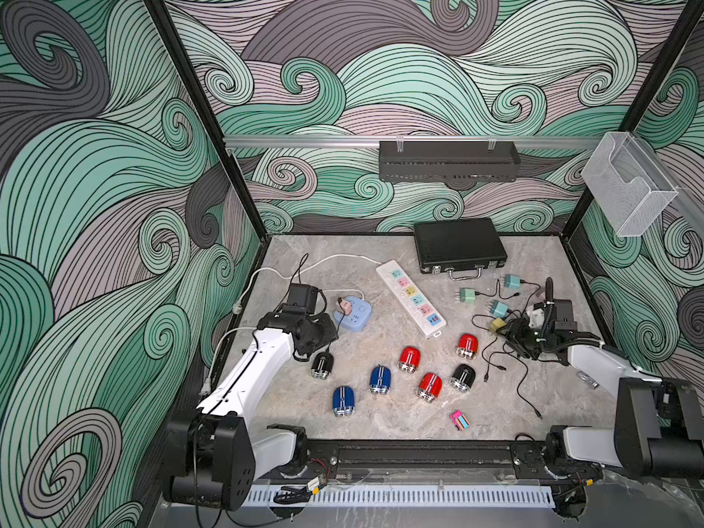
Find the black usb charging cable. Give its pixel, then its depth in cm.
(498, 293), 105.6 cm
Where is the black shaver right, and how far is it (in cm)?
(463, 378), 84.7 cm
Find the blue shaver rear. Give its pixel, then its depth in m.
(380, 375), 0.856 m
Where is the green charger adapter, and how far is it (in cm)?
(467, 295), 103.4 cm
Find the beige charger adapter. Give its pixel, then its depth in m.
(344, 306), 0.942 m
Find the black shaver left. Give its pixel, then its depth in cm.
(322, 366), 87.1 cm
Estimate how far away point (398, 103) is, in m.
0.898
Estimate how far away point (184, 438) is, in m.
0.399
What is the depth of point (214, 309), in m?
0.966
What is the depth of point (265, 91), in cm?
87.3
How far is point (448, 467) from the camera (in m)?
0.744
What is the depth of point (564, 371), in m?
0.897
